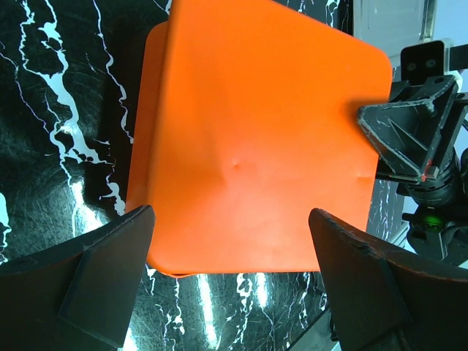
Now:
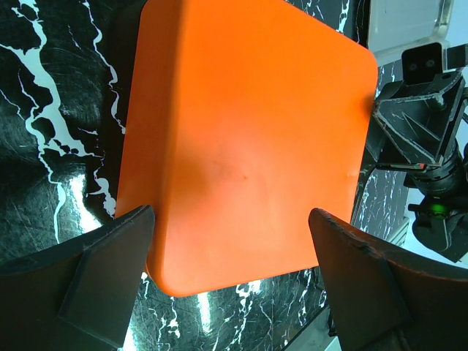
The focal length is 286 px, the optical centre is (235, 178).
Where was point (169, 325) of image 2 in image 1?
[174, 321]
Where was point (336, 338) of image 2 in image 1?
[338, 343]
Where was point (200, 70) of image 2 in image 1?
[197, 87]
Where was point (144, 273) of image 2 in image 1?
[149, 270]
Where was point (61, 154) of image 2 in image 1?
[79, 162]
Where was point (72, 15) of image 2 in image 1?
[89, 44]
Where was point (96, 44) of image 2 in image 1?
[108, 67]
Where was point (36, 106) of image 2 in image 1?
[59, 121]
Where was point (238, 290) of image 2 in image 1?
[238, 290]
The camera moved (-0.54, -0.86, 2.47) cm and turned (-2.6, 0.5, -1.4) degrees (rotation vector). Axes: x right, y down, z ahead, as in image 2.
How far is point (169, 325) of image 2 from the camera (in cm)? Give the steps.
In image 1: (174, 321)
Lens distortion: small
With the camera's turn undone = (174, 321) rotated by (2.6, -0.5, 1.4) degrees = (169, 304)
Disparity in y = 304 - 325 = -21 px
Pixels from centre = 304 - 178 = 126 px
Depth = (focal length · move down - pixels from centre · move ahead) / disparity = (286 · (-0.86) - 126 · 2.47) / (-21) = (-245.96 - 311.22) / (-21) = -557.18 / (-21) = 26.5 cm
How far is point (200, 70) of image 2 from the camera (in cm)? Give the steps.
In image 1: (197, 87)
Lens distortion: small
With the camera's turn undone = (197, 87) rotated by (2.6, -0.5, 1.4) degrees = (196, 71)
Disparity in x = 196 - 200 = -4 px, too small to triangulate
Estimated depth ≈ 14.5 cm
